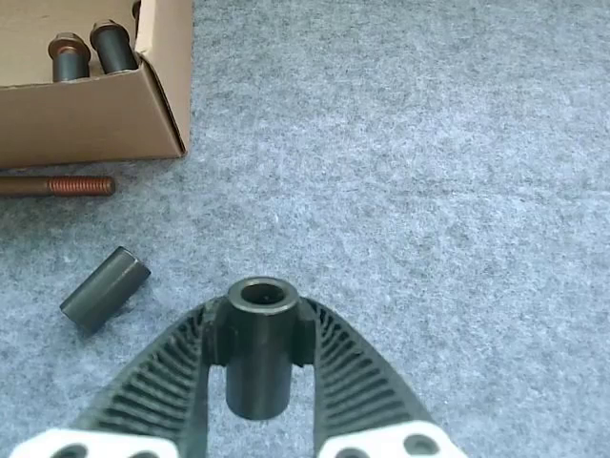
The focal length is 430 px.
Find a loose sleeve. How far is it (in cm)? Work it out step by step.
Position in the image: (106, 287)
Endpoints: (90, 275), (121, 306)
Apparent size = √((121 − 90)² + (306 − 275)²) = 44 px
True size ≈ 1.8 cm
Distance = focal length × true size ÷ apparent size = 430 × 1.8 ÷ 44 = 17.6 cm
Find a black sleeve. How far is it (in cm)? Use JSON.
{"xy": [256, 353], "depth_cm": 11.0}
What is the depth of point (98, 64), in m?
0.228
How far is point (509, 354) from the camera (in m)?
0.179
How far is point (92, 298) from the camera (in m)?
0.177
